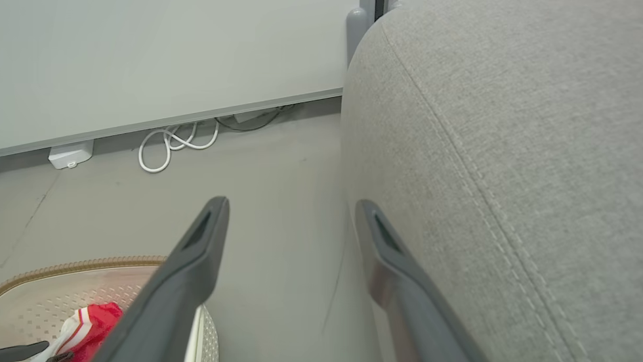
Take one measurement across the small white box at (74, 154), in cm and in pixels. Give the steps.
Actual size ≈ 10.1 cm
Endpoints: (49, 159), (92, 151)
Size in pixels = √((92 − 49)² + (159 − 151)²) = 44 px
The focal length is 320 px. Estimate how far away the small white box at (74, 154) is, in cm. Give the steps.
Distance from the camera = focal length × actual size / size in pixels = 320 × 10.1 / 44 = 73.5 cm
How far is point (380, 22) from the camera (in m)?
0.34
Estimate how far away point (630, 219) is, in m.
0.12
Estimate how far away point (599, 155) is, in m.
0.14
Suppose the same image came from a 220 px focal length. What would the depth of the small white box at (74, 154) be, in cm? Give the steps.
Distance from the camera = focal length × actual size / size in pixels = 220 × 10.1 / 44 = 50.5 cm
